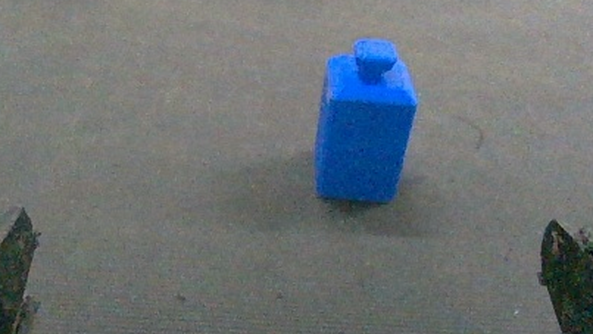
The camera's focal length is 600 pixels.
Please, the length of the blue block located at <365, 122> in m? Around 0.093 metres
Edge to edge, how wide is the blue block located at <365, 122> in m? Around 0.050 metres
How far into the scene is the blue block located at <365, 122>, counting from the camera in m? Around 0.315 metres
